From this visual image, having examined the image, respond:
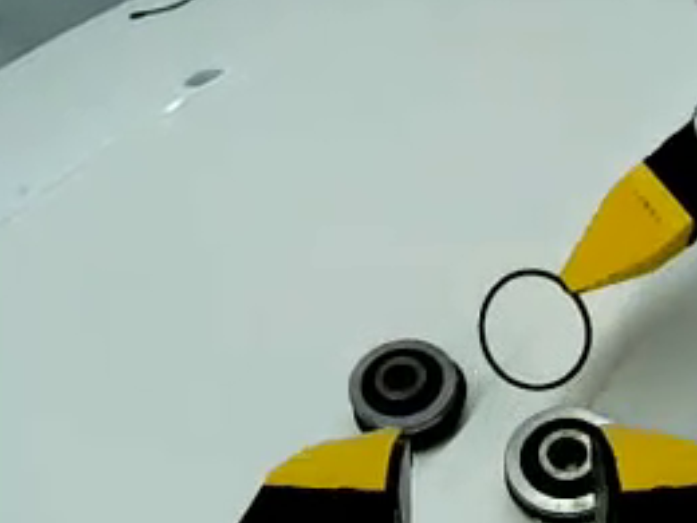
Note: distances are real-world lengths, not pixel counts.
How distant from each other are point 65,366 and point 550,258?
0.268 metres

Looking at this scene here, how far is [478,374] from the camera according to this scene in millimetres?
229

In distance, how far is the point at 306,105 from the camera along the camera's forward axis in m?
0.442

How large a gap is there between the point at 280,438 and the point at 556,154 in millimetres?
228

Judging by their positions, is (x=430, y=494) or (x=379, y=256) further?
(x=379, y=256)

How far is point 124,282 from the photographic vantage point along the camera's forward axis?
13.01 inches

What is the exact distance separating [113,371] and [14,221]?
232mm

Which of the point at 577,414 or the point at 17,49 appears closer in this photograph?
the point at 577,414

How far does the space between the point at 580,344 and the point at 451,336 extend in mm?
56

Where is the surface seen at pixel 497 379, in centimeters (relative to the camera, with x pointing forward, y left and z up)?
(22.5, -5.9, -4.9)

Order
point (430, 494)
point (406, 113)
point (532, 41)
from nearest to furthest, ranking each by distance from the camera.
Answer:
1. point (430, 494)
2. point (406, 113)
3. point (532, 41)

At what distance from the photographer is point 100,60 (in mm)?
696

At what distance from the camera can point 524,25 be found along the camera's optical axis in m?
0.479

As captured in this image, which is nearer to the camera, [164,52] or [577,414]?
[577,414]

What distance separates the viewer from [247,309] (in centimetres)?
29.0

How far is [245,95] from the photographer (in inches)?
19.18

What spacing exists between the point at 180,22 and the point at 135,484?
0.680 meters

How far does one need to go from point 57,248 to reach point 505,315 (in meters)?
0.312

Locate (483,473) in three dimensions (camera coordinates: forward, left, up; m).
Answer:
(0.196, -0.046, -0.079)

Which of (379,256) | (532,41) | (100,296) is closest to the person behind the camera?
(379,256)

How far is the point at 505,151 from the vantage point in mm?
336

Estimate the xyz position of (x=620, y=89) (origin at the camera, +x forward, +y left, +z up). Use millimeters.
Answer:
(361, -194, 122)

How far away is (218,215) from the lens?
358 millimetres
